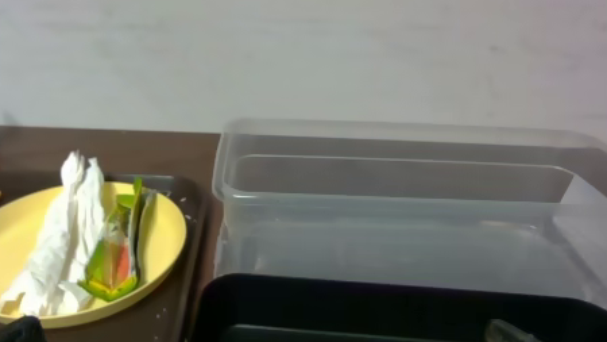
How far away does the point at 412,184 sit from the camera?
421mm

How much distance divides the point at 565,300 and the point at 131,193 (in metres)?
0.356

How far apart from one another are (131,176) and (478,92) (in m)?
0.452

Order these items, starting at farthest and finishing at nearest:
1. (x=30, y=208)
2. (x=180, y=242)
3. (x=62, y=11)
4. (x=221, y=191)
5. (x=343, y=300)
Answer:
(x=62, y=11)
(x=30, y=208)
(x=180, y=242)
(x=343, y=300)
(x=221, y=191)

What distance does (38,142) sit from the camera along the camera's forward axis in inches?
21.50

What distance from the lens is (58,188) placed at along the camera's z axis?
406 mm

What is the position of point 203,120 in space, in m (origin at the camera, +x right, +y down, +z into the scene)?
(-0.141, -0.069, 0.603)

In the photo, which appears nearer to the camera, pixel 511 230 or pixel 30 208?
pixel 511 230

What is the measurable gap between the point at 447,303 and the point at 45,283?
28.3 centimetres

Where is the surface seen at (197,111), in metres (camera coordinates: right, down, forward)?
(-0.147, -0.081, 0.597)

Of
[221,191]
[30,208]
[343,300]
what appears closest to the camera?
[221,191]

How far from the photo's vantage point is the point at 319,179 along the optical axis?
403 mm

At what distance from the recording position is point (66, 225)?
0.349 m

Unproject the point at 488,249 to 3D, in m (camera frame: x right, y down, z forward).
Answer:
(0.127, 0.054, 0.313)

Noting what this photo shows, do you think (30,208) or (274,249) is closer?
(274,249)

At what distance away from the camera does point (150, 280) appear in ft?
1.070

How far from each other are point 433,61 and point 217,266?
0.395 m

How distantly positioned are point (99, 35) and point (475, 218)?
0.495 meters

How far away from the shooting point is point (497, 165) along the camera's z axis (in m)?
0.417

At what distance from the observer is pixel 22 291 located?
0.289 metres

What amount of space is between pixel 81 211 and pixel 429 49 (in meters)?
0.450

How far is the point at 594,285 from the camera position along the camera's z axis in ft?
1.108

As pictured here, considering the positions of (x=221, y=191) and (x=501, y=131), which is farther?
(x=501, y=131)
